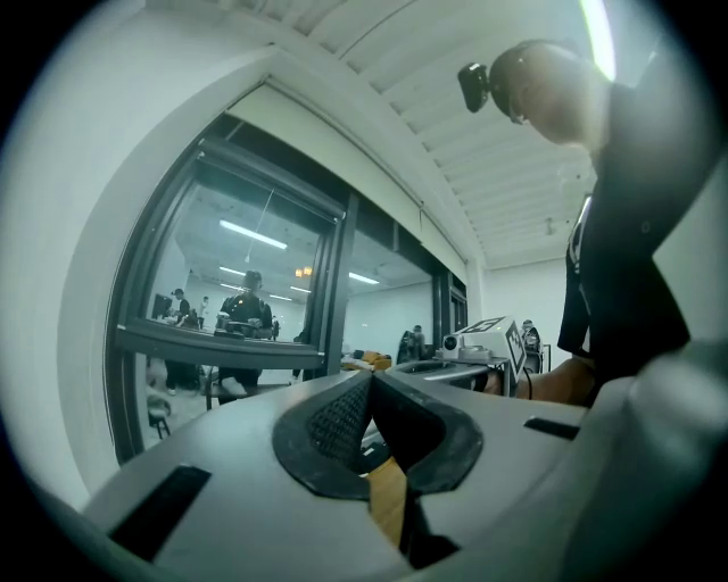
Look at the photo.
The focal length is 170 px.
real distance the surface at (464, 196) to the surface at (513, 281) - 2.28 metres
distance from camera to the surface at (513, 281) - 2.88 metres
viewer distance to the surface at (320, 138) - 0.85 metres
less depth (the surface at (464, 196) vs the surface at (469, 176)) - The surface at (469, 176)
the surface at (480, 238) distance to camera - 2.62 metres
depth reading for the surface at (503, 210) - 1.90 metres
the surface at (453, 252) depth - 2.38 metres
